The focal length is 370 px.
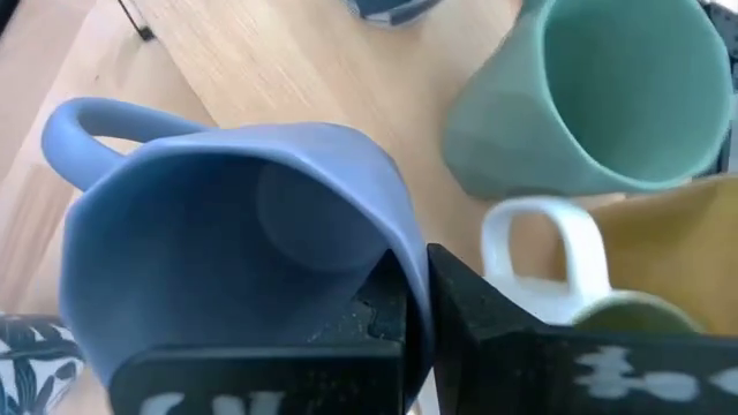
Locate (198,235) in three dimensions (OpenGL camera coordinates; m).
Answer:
(-0.057, -0.010, -0.127)

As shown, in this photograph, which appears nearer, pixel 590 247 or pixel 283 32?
pixel 590 247

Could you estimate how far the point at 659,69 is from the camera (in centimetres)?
17.1

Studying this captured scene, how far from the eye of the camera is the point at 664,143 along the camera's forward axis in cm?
15.8

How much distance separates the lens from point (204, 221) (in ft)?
0.423

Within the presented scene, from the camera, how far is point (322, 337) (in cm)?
6.1

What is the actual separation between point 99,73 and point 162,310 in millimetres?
300

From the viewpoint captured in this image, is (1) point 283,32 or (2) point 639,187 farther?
(1) point 283,32

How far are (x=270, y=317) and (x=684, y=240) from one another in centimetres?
17.2

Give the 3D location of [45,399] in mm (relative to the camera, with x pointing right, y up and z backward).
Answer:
(-191, -115, -222)

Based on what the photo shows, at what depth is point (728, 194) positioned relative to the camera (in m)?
0.146

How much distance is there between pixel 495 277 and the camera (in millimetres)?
191

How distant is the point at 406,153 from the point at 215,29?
0.124 m

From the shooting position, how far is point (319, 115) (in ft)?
0.677

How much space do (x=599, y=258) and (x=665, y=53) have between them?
10.4 centimetres

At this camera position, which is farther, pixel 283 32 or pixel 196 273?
pixel 283 32

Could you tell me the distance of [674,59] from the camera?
16.6 cm

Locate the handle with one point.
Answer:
(81, 125)
